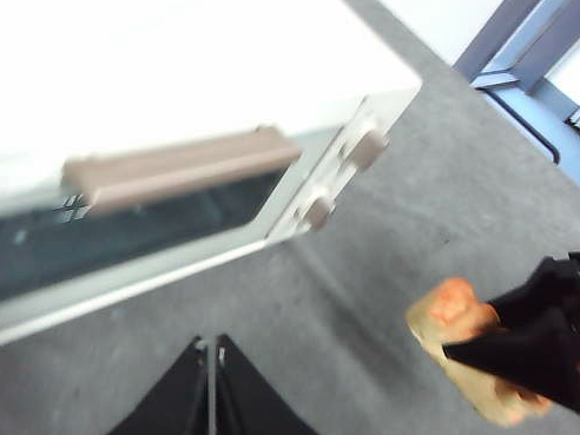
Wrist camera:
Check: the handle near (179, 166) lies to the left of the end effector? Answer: yes
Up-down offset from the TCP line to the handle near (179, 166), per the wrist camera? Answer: 0.5 cm up
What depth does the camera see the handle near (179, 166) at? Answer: roughly 26.7 cm
